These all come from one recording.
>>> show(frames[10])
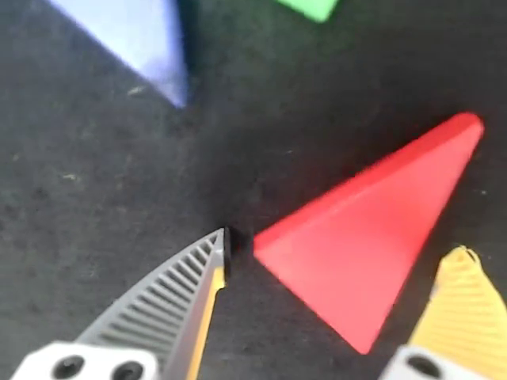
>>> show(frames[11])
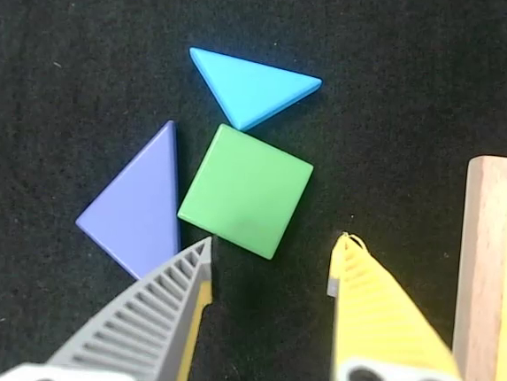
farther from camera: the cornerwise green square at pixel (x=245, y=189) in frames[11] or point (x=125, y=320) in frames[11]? cornerwise green square at pixel (x=245, y=189) in frames[11]
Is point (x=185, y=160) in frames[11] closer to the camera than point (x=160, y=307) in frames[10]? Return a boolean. false
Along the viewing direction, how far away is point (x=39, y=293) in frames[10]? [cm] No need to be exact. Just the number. 13
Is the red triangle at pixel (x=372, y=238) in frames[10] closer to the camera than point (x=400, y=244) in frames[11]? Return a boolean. true
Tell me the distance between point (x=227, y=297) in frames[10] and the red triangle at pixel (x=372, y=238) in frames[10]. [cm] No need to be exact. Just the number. 6
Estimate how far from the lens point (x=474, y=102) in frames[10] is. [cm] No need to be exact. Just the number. 9
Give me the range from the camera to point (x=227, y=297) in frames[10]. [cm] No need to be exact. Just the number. 13
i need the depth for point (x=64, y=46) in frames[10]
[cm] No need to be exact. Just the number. 8
